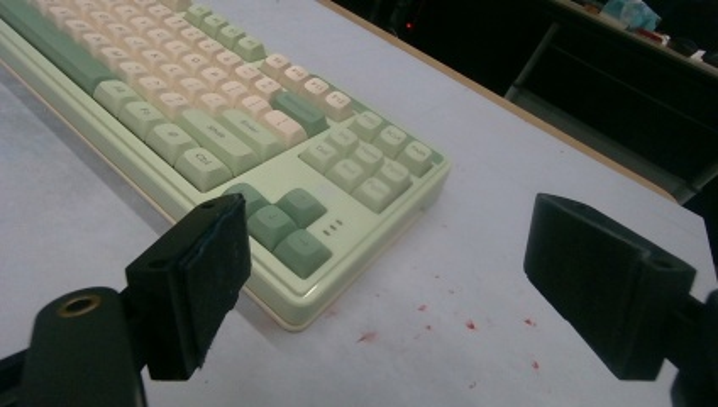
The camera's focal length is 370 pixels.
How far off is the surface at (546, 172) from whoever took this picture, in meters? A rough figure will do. 0.35 meters
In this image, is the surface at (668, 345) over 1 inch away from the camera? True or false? true
